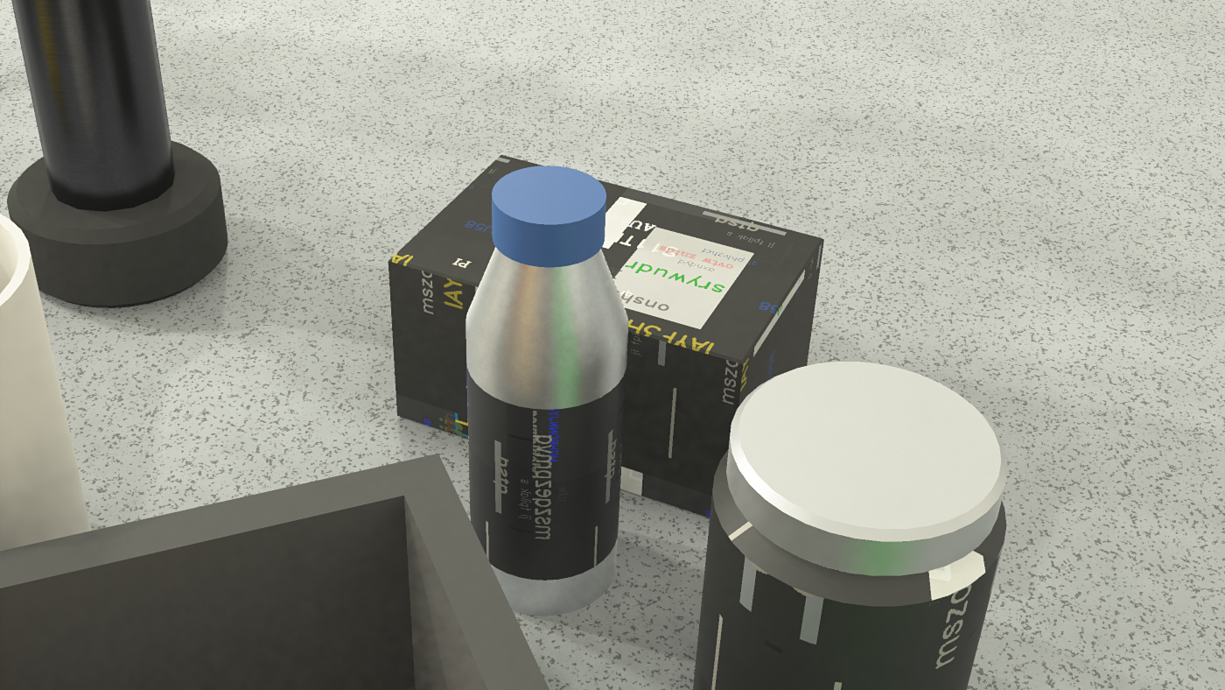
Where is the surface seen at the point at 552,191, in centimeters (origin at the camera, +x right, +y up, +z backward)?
(-1.6, 4.0, -40.7)

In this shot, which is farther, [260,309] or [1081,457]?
[260,309]

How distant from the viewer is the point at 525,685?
1.138 ft

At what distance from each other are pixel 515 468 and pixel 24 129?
14.78 inches

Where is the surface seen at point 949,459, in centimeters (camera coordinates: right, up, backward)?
(8.2, -2.8, -37.7)

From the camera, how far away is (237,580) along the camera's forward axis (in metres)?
0.391

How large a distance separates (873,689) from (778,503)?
0.185 ft

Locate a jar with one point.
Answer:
(850, 535)

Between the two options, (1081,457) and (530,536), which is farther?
(1081,457)

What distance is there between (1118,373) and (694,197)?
0.193 metres

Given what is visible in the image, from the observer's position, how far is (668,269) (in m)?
0.502

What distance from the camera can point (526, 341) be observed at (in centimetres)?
41.0

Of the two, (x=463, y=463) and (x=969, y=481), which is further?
(x=463, y=463)

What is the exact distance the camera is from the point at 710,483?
495mm

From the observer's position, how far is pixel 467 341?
1.400 ft

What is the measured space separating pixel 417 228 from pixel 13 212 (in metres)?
0.155

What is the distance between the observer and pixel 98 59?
1.776 feet

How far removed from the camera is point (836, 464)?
374mm
